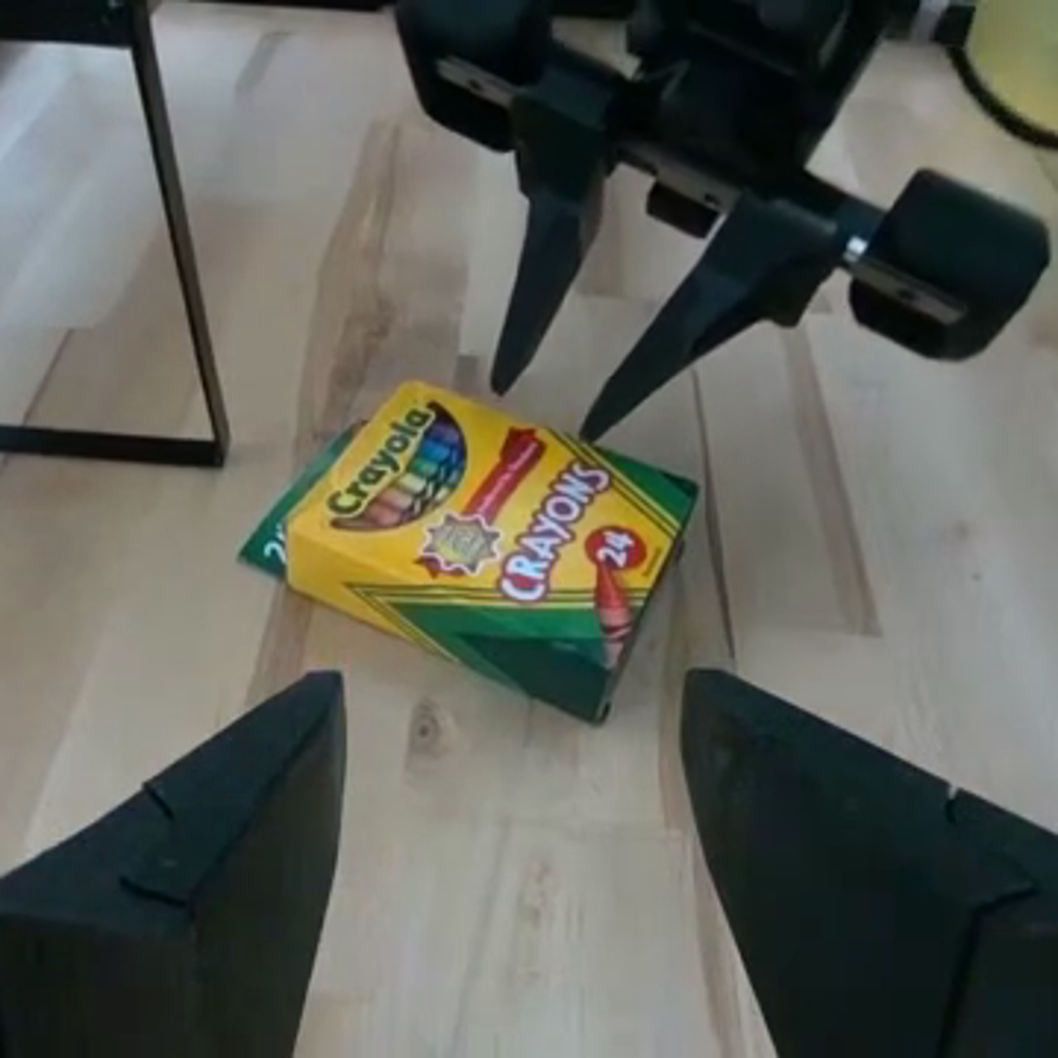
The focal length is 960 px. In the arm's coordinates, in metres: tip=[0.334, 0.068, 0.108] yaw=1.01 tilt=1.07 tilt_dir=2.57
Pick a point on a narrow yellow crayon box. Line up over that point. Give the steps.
Narrow yellow crayon box: at (477, 530)
Spot straight below the gripper: (470, 1012)
Offset right in the image ~ 0.004 m
Offset up in the image ~ 0.116 m
Image right, in the arm's axes = (cos(yaw), sin(yaw)) = (cos(1.01), sin(1.01)) = (0.532, 0.847)
Image up, in the arm's axes = (-sin(yaw), cos(yaw)) = (-0.847, 0.532)
Move = offset right * image right + offset up * image up = 0.004 * (0.532, 0.847) + 0.116 * (-0.847, 0.532) = (-0.096, 0.065) m
New position = tip + move = (0.334, 0.068) + (-0.096, 0.065) = (0.238, 0.133) m
Length of the move = sqrt((-0.096)**2 + 0.065**2) = 0.116 m
Lined up to begin with (within 0.02 m)? 0.116 >= 0.02, so no
